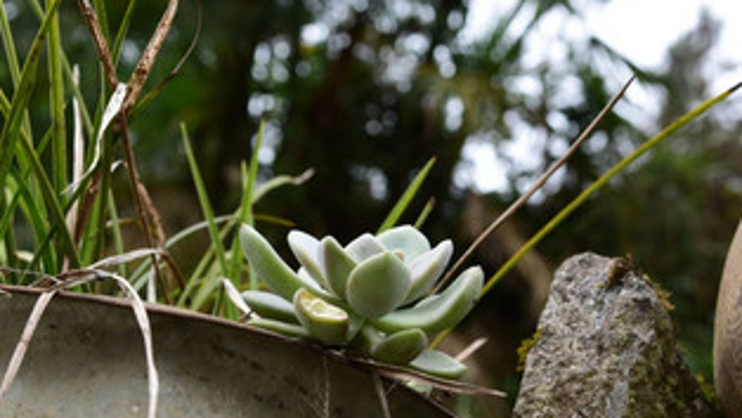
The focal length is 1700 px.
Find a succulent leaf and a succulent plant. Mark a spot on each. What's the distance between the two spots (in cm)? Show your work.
Succulent leaf: pixel (438, 308), depth: about 71.4 cm
Succulent plant: pixel (362, 294), depth: about 69.2 cm
Gap across the image: about 3.2 cm
Depth gap = 71.4 - 69.2 = 2.2 cm
Distance = sqrt(gap across the image^2 + depth gap^2) = sqrt(3.2^2 + 2.2^2) = 3.9 cm
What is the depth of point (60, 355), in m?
0.682
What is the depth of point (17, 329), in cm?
68.2
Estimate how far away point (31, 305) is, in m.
0.680
